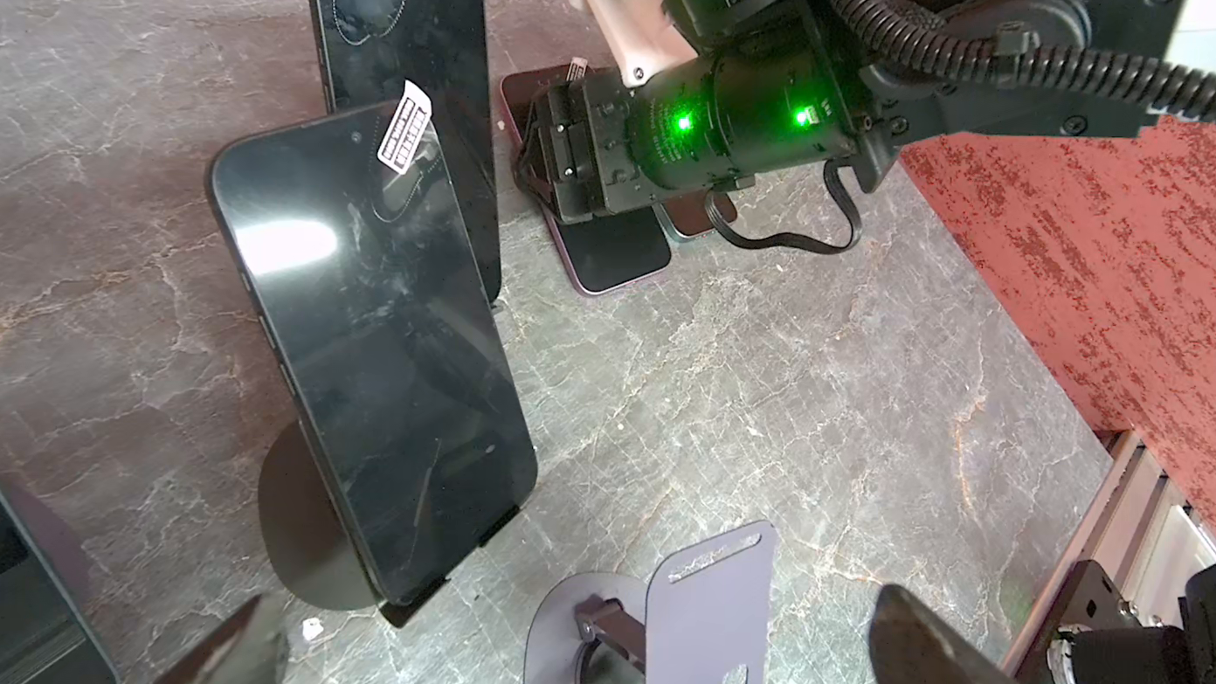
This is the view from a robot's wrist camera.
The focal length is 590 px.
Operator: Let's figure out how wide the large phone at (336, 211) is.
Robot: Approximately 0.070 m.
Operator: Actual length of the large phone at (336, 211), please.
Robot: Approximately 0.143 m.
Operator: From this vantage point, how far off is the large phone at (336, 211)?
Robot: Approximately 0.175 m.
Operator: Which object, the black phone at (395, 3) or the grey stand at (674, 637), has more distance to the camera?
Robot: The black phone.
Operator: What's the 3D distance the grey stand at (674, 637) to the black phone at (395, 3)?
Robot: Approximately 0.233 m.
